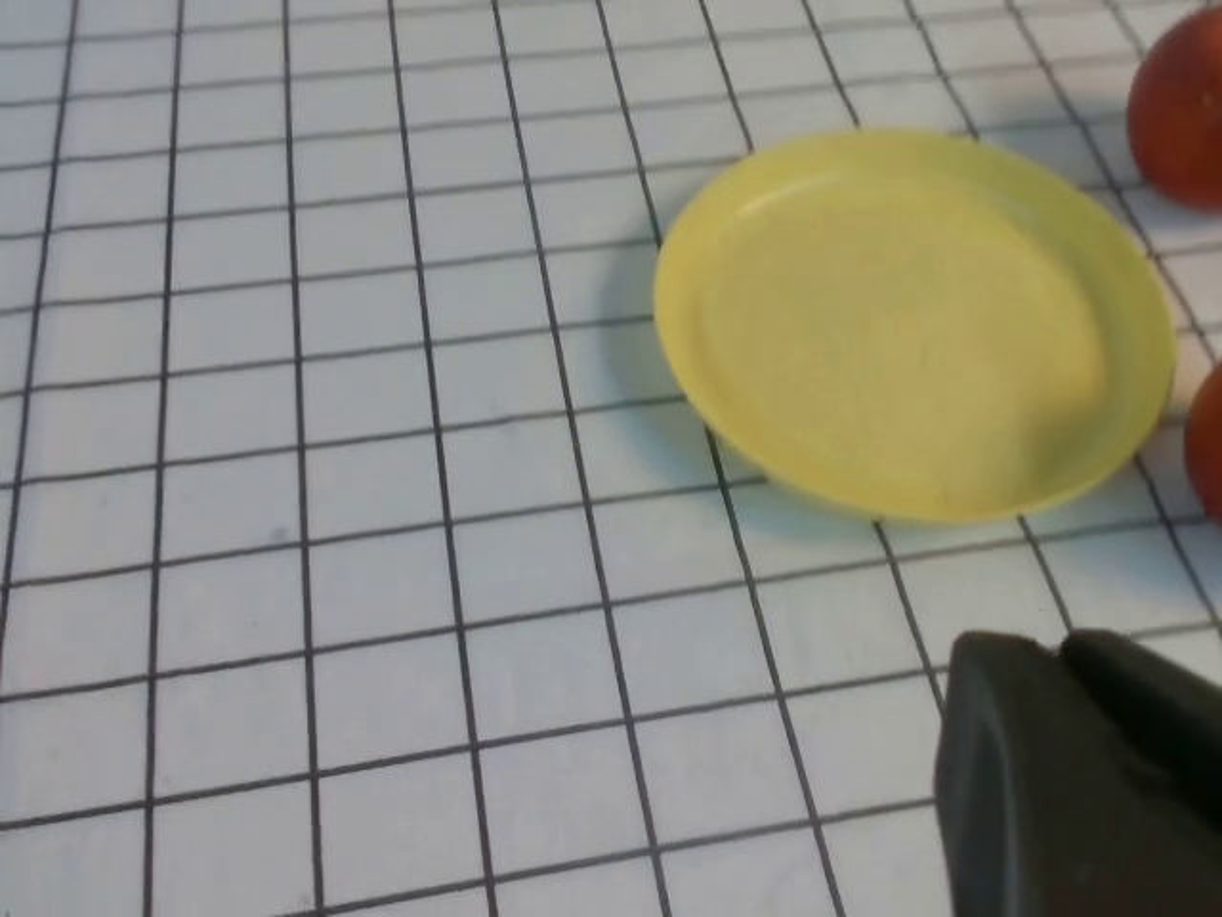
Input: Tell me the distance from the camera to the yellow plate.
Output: 0.446 meters
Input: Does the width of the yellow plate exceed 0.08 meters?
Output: yep
